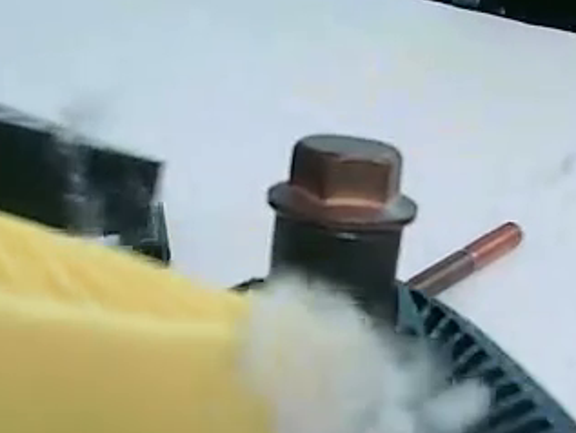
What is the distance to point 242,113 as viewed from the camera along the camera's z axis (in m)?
0.41

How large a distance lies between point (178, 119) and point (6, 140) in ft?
0.94

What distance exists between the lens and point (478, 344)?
11.3 centimetres

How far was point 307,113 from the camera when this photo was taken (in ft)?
1.33

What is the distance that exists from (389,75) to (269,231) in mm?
143

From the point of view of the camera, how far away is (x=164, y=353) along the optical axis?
0.289 ft

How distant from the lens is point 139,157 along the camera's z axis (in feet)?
0.43

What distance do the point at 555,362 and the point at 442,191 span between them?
100 millimetres

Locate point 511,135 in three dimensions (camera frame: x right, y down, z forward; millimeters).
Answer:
(106, -38, 381)

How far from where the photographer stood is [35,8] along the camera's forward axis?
0.51m

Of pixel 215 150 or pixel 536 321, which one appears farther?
pixel 215 150

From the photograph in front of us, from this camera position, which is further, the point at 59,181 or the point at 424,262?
the point at 424,262

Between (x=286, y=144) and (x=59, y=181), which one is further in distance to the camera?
(x=286, y=144)

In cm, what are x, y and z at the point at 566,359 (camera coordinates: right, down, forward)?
(9.3, 4.8, 27.2)

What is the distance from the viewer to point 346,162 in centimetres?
11.5

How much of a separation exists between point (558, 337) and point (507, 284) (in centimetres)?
3.0

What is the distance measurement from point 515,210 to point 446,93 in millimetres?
100

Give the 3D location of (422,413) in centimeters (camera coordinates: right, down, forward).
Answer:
(1.7, 2.4, 10.2)

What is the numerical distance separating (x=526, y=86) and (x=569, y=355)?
0.19m

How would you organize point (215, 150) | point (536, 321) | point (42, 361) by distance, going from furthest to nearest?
point (215, 150)
point (536, 321)
point (42, 361)

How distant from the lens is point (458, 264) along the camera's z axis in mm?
292

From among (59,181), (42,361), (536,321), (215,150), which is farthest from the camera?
(215,150)

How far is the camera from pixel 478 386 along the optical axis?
104 millimetres
